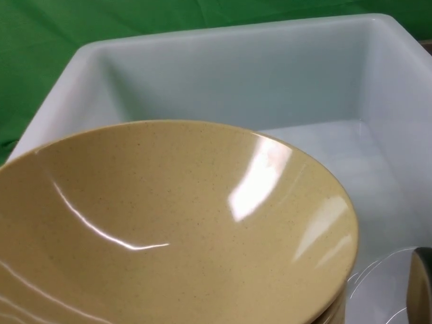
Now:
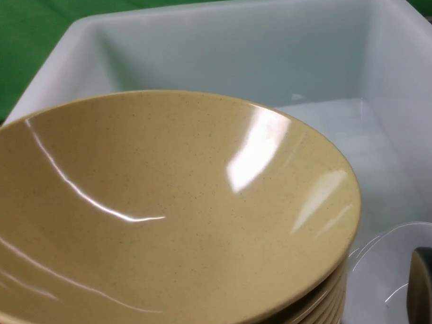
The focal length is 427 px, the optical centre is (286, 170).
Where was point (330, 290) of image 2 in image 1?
[330, 319]
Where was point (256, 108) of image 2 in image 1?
[258, 137]
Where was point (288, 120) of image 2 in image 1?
[289, 149]
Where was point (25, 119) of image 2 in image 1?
[35, 150]
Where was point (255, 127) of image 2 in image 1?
[256, 155]
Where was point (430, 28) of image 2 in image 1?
[425, 55]
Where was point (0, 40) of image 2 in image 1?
[7, 64]
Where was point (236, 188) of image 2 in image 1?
[237, 214]
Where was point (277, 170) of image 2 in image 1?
[278, 197]
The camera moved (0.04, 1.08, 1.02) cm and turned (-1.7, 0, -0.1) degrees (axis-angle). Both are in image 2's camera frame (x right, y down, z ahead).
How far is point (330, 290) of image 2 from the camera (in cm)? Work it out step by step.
Match in image 1: (330, 319)
Lens distortion: small
Without the rotation = (330, 319) rotated by (1.7, 0, 0.1) degrees = (329, 305)
Disparity in y = 305 - 290 = 15 px
Pixels from centre = 305 - 170 = 135 px
Depth = (focal length × move down - pixels from centre × move ahead) / disparity = (427 × 1.08 - 135 × 1.02) / 15 = (461.16 - 137.7) / 15 = 323.46 / 15 = 21.6 cm
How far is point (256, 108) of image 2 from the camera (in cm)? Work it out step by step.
Match in image 1: (258, 137)
Lens distortion: small
Without the rotation = (258, 137) rotated by (1.7, 0, 0.1) degrees = (258, 124)
Disparity in y = 124 - 108 = 16 px
Pixels from centre = 124 - 170 = -46 px
Depth = (focal length × move down - pixels from centre × move ahead) / disparity = (427 × 1.08 - (-46) × 1.02) / 16 = (461.16 - (-46.92)) / 16 = 508.08 / 16 = 31.8 cm
